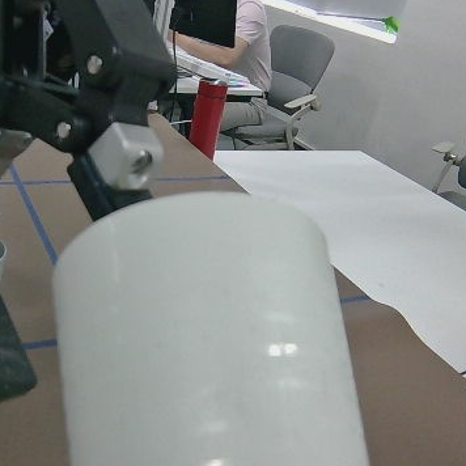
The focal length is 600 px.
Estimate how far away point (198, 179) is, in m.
1.12
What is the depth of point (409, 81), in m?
3.09
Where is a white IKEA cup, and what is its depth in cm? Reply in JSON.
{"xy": [211, 399], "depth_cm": 10.7}
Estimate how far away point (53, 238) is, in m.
0.84
